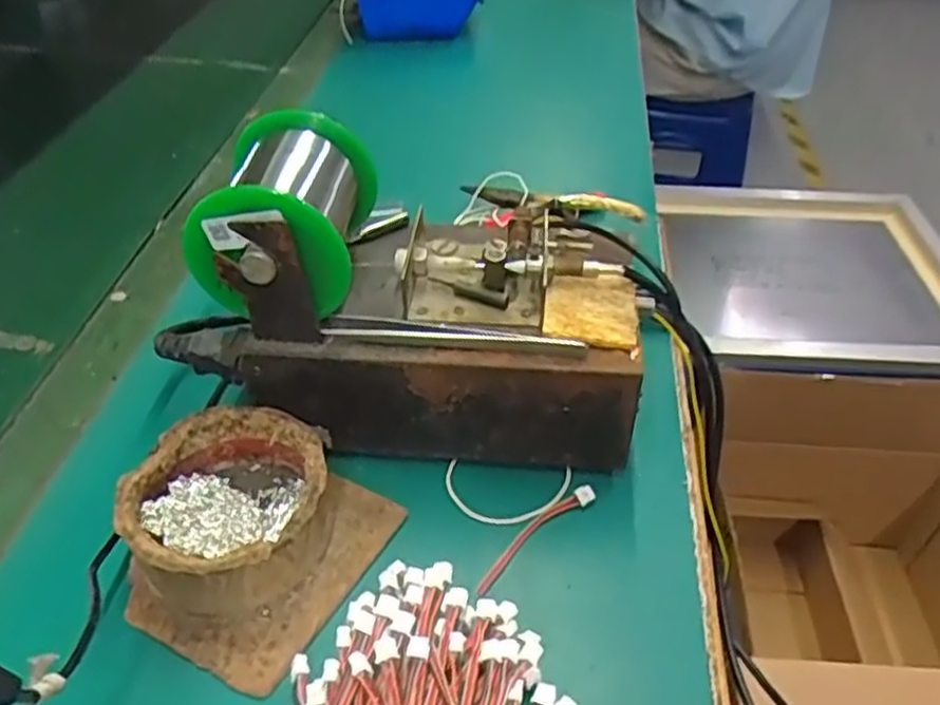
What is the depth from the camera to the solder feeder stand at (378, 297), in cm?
37.6
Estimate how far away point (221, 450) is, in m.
0.314
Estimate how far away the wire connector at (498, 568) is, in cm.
34.7
